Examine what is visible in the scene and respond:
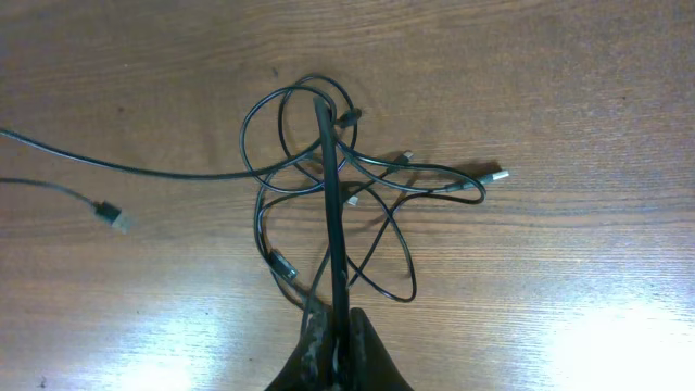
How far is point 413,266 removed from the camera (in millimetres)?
314

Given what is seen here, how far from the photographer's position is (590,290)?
0.28 m

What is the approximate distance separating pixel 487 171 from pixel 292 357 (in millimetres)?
266

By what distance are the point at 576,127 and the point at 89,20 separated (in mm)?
503

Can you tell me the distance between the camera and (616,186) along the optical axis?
269mm

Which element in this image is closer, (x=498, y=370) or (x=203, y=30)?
(x=498, y=370)

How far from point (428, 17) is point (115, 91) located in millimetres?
340

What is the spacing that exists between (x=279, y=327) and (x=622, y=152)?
335 millimetres

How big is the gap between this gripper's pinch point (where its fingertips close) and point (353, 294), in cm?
24.3

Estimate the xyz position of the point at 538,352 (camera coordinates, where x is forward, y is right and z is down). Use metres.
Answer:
(0.292, 0.162, 0.132)

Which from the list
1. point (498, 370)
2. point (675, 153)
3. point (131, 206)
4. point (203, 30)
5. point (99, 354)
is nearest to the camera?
point (675, 153)

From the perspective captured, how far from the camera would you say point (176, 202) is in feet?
1.23

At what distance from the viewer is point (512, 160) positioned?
28.7cm

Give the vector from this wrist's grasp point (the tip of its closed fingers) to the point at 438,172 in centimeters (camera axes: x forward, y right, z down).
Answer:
(20.8, 8.1, -5.4)

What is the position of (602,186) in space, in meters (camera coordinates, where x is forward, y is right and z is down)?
(0.272, 0.200, -0.006)

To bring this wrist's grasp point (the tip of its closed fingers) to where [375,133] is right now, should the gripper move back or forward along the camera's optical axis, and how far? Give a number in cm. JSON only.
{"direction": "forward", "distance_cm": 22.1}

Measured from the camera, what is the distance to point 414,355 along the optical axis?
1.049ft

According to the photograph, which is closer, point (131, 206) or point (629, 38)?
point (629, 38)

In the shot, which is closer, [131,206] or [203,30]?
[203,30]

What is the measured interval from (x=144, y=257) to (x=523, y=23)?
1.432ft

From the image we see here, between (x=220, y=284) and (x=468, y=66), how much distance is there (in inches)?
12.45

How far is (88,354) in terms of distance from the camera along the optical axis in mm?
425

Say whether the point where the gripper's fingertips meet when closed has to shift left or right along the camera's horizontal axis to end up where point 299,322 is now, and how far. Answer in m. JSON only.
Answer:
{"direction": "left", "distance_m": 0.044}

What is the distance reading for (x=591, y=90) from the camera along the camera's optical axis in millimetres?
269

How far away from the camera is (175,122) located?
37.0cm

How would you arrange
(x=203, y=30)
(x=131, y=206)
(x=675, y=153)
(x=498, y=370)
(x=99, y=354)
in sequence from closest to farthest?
(x=675, y=153) < (x=498, y=370) < (x=203, y=30) < (x=131, y=206) < (x=99, y=354)

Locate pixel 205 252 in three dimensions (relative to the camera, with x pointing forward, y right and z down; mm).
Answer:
(371, -146, 61)
